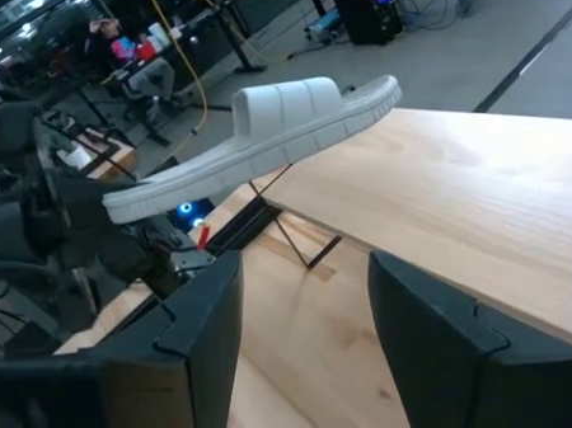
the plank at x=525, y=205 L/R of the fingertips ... right
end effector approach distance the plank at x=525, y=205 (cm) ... 20.4
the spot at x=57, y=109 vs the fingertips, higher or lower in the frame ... higher
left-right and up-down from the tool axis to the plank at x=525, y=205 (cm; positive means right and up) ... 18.4, -6.4
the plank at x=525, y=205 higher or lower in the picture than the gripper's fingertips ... higher
